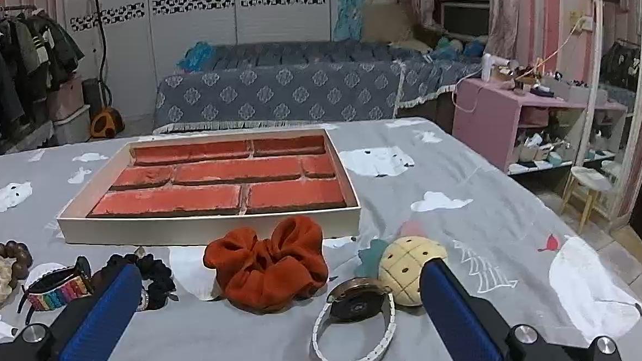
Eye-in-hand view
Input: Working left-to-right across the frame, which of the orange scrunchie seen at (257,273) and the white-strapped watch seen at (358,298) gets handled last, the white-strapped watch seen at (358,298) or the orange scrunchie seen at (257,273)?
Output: the white-strapped watch
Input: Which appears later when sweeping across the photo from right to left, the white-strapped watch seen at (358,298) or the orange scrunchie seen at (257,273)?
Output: the orange scrunchie
